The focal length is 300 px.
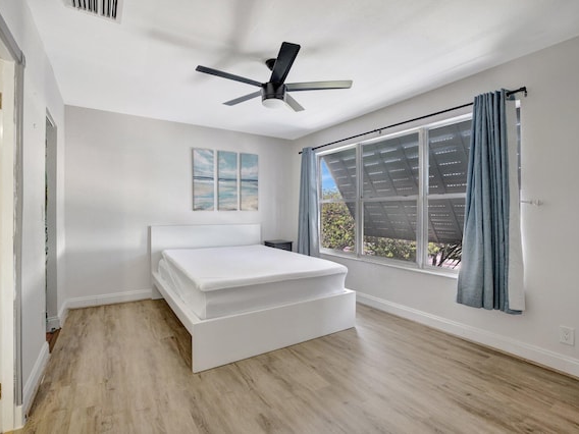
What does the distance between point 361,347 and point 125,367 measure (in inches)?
76.1

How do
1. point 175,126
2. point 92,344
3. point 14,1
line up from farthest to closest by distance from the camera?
point 175,126, point 92,344, point 14,1

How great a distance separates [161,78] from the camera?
9.39 feet

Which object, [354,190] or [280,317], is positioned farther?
[354,190]

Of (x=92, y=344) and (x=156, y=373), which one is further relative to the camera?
(x=92, y=344)

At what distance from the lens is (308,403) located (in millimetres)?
1858

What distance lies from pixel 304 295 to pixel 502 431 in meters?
1.57

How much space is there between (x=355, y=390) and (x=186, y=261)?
203 cm

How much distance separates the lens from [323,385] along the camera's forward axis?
6.73ft

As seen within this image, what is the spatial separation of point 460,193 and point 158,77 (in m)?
3.20

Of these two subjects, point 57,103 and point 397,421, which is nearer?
point 397,421

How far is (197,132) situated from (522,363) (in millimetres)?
4487

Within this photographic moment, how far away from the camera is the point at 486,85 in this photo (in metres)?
2.73

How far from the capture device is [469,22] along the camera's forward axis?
2.07 m

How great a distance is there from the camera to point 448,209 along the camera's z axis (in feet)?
10.5

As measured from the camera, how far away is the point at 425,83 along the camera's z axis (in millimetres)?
2998

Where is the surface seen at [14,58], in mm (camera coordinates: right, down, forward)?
(-1489, -858, 1566)

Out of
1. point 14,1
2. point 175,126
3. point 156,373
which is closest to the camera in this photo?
point 14,1

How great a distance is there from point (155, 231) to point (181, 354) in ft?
6.68

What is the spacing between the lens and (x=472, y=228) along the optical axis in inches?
106

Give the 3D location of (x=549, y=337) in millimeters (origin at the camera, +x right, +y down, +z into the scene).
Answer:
(2020, 939, 2353)

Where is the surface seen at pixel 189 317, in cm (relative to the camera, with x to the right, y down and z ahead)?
(-79, 79, 230)

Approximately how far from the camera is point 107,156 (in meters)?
3.75
